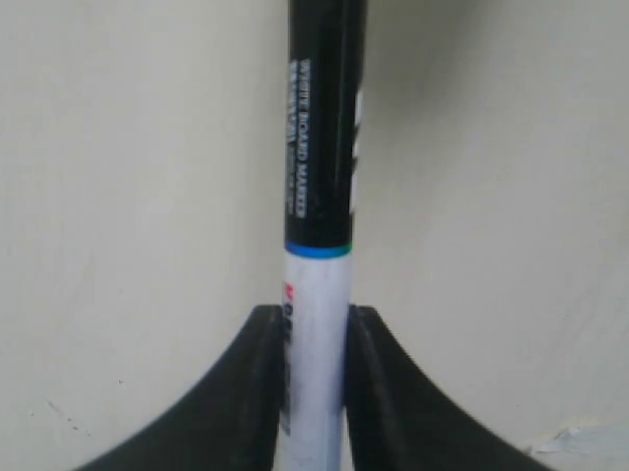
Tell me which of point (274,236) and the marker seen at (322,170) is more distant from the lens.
Point (274,236) is further away.
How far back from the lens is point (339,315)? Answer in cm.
Maybe 10.2 centimetres.
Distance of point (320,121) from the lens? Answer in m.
Around 0.088 metres.
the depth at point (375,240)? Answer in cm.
Looks like 17.8 centimetres.
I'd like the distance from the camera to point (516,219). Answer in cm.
It's 17.3 centimetres away.
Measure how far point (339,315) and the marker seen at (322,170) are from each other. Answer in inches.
1.2 inches
